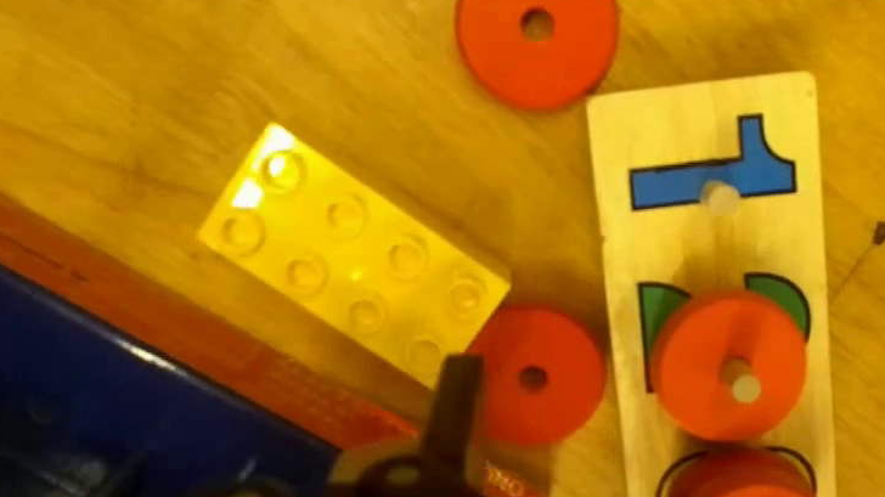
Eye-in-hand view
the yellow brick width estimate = 3.1 centimeters
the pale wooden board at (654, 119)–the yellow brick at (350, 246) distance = 7.3 centimeters
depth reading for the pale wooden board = 19.9 centimeters
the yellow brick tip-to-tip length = 6.2 centimeters
